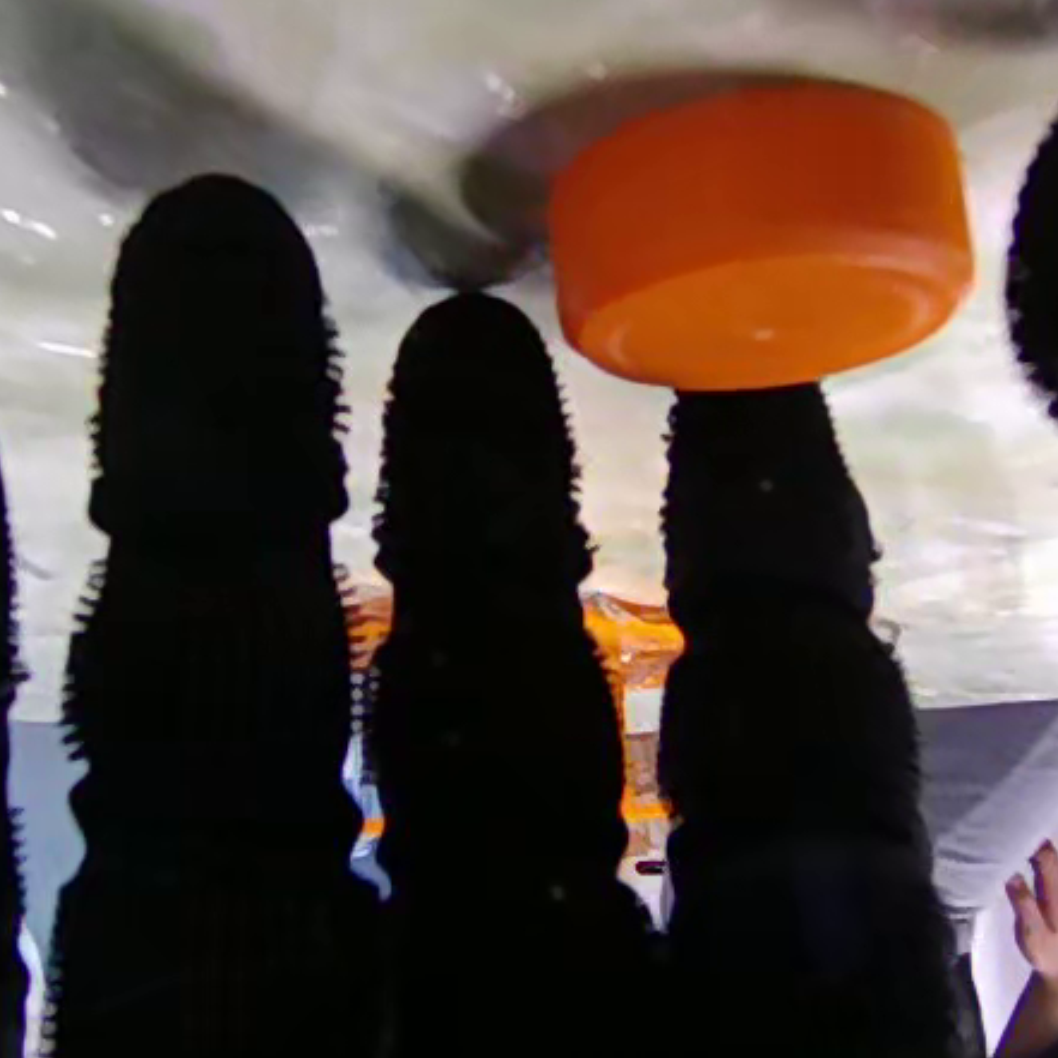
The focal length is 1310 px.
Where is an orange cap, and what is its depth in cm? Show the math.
Pixel: (761, 229)
Opposite edges: (551, 268), (964, 207)
Span in the image = √((964 - 551)² + (268 - 207)²) = 417 px
True span ≈ 3.1 cm
Distance from the camera = focal length · true span / span in the image = 1310 · 3.1 / 417 = 9.7 cm
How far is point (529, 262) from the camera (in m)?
0.126
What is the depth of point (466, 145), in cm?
10.3
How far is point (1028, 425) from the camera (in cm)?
19.3
